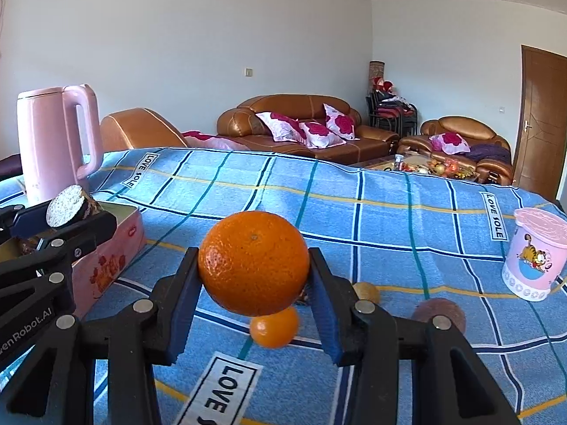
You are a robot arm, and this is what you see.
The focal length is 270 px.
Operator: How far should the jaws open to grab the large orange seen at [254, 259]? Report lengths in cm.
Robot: Something like 4.5 cm.
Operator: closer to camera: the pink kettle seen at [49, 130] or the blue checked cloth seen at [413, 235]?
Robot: Closer: the blue checked cloth
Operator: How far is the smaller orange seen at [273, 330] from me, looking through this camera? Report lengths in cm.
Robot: It's about 17.0 cm away.
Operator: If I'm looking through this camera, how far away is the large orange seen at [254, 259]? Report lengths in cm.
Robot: Maybe 9.8 cm.
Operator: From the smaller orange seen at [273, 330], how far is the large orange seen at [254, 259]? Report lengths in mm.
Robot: My estimate is 105 mm.
